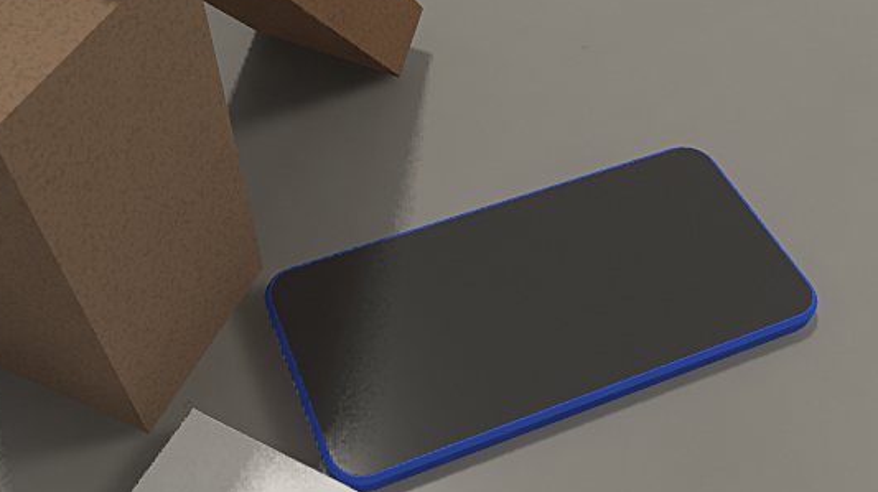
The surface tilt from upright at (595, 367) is 90 degrees.
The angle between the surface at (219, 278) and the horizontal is 90 degrees.
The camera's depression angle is 53 degrees.
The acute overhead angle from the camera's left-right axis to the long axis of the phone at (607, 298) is 23 degrees.
